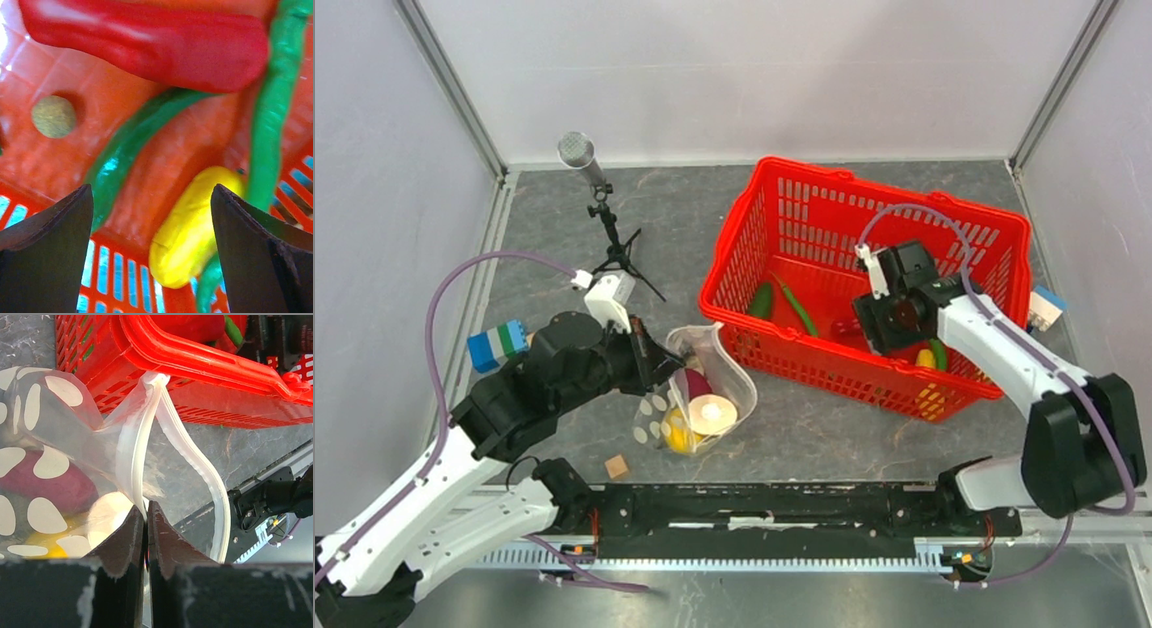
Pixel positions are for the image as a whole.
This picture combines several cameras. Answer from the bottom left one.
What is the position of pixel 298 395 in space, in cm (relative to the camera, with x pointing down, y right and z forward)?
(-5.7, 10.6, 21.2)

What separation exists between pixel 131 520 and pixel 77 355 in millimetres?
192

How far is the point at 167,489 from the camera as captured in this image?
43.8 cm

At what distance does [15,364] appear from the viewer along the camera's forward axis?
1.064 feet

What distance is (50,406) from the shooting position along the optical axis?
0.639 ft

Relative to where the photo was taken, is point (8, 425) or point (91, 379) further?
point (91, 379)

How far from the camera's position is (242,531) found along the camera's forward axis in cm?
52.5

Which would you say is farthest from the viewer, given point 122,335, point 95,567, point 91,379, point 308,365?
point 308,365

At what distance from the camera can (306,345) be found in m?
0.33

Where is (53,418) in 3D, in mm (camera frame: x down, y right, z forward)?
(-37, -72, 196)

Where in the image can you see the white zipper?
[138,445]

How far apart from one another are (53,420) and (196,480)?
0.32 meters

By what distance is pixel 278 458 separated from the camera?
623mm

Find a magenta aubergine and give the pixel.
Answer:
(48,483)

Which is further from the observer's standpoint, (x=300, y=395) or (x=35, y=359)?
(x=35, y=359)

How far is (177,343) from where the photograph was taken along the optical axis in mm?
147

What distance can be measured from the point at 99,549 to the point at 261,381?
0.521 feet

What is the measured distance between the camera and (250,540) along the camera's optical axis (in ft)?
1.77

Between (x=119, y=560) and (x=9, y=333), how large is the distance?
348 mm
